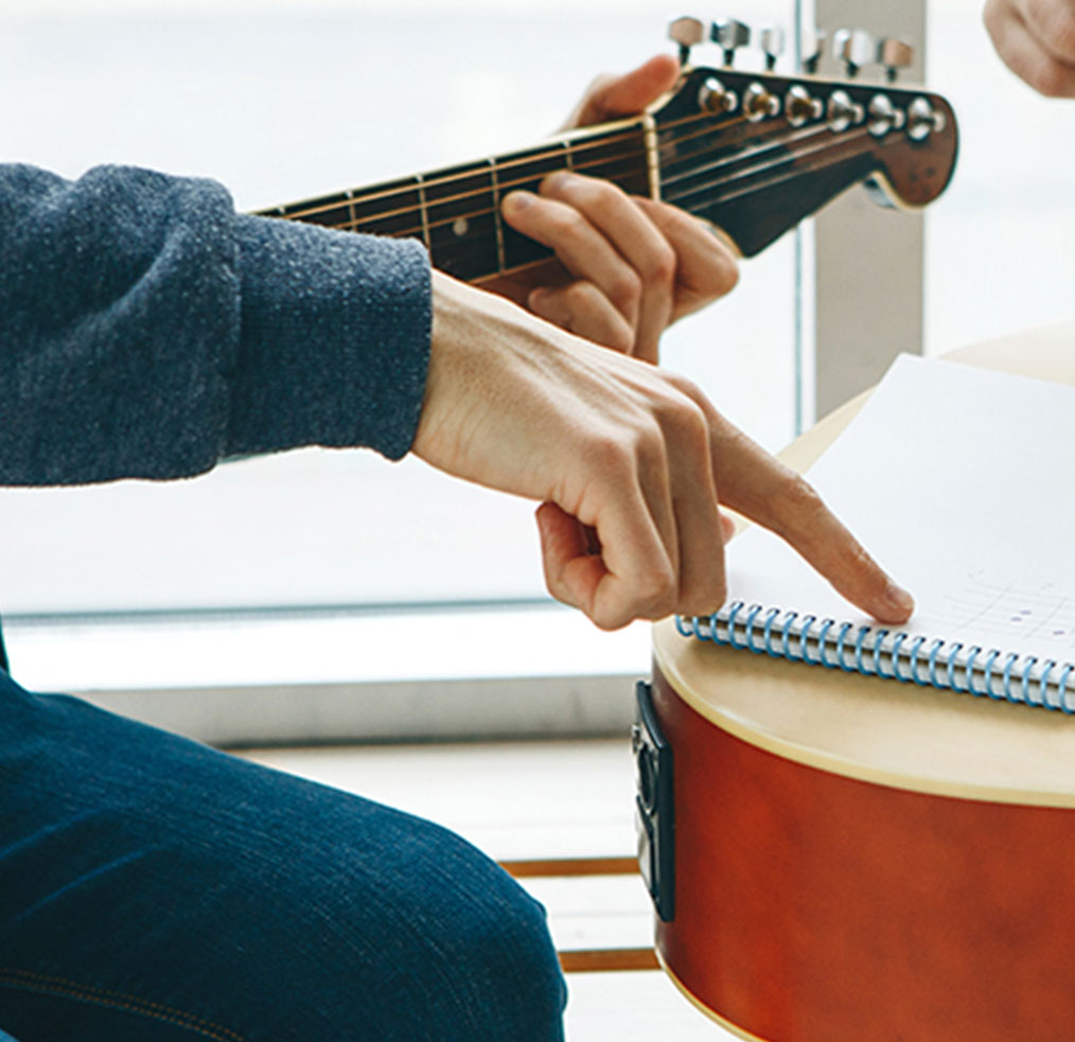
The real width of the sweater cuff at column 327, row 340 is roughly 8.3cm.
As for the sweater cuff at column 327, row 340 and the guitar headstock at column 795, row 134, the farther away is the guitar headstock.
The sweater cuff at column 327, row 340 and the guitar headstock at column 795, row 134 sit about 48.7cm from each other.
